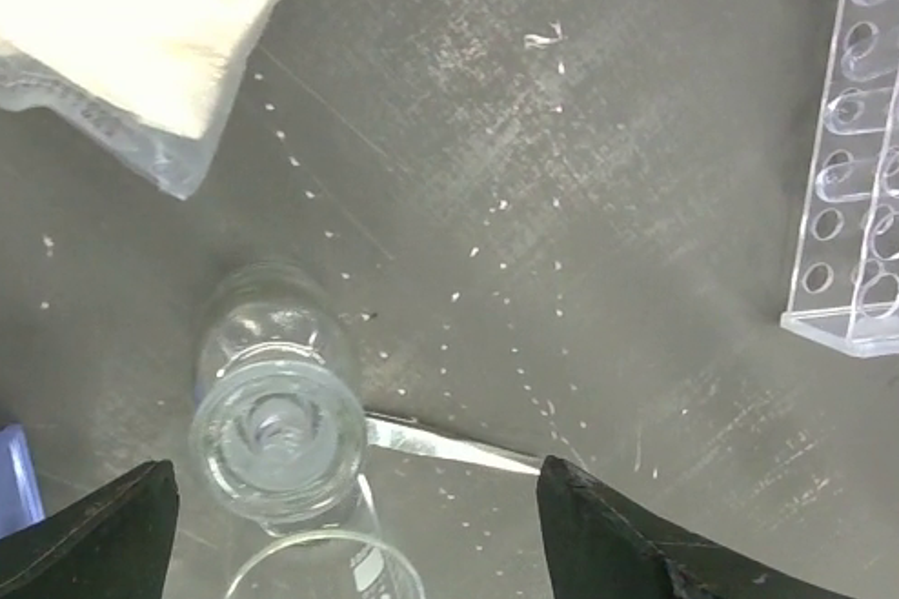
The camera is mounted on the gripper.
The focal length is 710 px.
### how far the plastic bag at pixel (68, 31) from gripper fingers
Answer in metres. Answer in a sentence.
Distance is 0.138 meters.

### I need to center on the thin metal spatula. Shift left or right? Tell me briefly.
The thin metal spatula? right.

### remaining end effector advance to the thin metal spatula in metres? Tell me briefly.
Estimated 0.071 meters.

